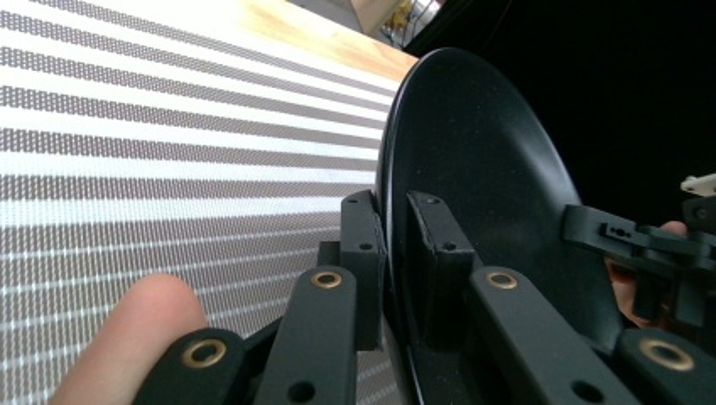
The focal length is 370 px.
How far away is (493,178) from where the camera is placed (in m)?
0.203

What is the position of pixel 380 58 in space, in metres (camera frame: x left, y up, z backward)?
(-0.025, 0.158, -0.399)

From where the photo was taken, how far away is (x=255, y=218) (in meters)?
0.210

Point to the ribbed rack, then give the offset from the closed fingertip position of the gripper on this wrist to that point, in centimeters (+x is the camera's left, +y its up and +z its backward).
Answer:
(168, 152), offset (11.1, 3.4, -8.1)

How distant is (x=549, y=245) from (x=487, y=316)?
0.603 ft

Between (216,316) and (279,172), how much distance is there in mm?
98

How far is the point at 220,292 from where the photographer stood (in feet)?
0.585

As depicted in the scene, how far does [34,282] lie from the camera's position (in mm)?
137

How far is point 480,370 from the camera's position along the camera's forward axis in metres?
0.068

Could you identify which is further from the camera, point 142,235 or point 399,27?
point 399,27

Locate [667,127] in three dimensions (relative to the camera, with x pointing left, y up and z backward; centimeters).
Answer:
(-81.3, 19.8, -95.4)

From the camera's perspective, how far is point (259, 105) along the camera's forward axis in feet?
0.827

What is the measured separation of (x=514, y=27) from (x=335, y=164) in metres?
1.266

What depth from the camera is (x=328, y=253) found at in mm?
88

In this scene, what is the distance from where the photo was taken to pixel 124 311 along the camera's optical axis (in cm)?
6.1

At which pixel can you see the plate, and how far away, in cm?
(471,161), 19.3 cm

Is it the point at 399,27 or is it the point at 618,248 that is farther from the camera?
the point at 399,27

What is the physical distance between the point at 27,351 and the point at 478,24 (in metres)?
1.536
